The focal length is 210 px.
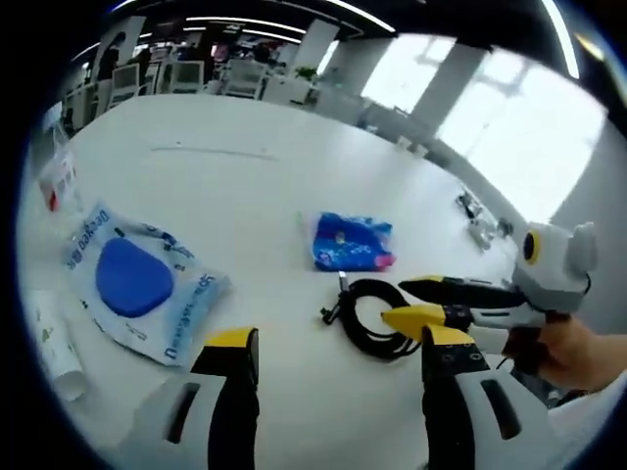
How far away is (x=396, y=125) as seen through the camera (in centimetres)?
208.1

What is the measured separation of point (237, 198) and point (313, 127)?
532 mm

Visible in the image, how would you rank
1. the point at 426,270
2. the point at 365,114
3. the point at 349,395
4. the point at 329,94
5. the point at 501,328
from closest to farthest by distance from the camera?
the point at 501,328, the point at 349,395, the point at 426,270, the point at 329,94, the point at 365,114

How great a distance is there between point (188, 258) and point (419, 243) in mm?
392

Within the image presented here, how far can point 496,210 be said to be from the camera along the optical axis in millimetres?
1628

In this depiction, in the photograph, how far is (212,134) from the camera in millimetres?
377

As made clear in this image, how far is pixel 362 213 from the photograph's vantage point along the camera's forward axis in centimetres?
38.0

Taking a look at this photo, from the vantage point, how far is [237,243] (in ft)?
0.738

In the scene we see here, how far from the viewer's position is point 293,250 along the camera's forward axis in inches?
10.03

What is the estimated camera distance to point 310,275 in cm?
23.9

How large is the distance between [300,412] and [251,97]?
308.8 centimetres

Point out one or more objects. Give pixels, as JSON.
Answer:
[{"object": "cable", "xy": [373, 315]}, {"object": "paper cup", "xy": [51, 344]}]

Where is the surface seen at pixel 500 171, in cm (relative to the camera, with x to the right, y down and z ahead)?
(172.3, -72.5, 156.0)

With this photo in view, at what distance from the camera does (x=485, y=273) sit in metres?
0.460

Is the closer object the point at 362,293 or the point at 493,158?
the point at 362,293

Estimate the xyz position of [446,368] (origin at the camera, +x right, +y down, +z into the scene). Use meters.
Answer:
(0.043, 0.049, 0.061)

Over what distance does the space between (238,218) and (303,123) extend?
579 mm

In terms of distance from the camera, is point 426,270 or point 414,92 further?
point 414,92
